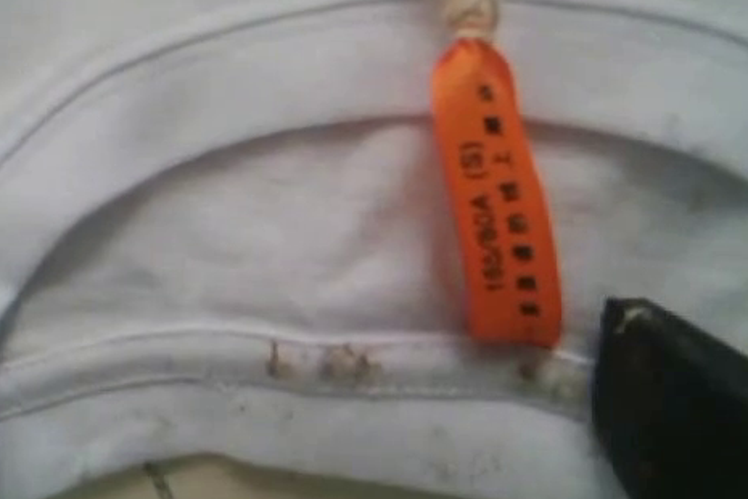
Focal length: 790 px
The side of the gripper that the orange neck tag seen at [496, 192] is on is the right.
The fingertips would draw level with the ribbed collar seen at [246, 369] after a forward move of 1.3 centimeters.
